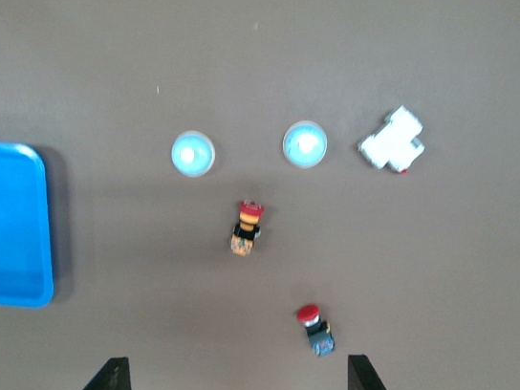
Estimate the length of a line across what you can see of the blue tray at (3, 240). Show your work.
Physical size ~ 26.2 cm
Edge pixels: (4, 143), (4, 304)
Size in the image = 304 - 143 = 161 px
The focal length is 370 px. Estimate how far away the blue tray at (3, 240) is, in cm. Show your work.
Distance = focal length * physical size / size in the image = 370 * 26.2 / 161 = 60.2 cm
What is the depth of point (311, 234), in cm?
57.6
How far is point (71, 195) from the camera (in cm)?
58.7
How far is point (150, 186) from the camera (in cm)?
57.5
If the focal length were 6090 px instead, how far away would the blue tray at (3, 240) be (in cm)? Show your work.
Distance = focal length * physical size / size in the image = 6090 * 26.2 / 161 = 991.0 cm
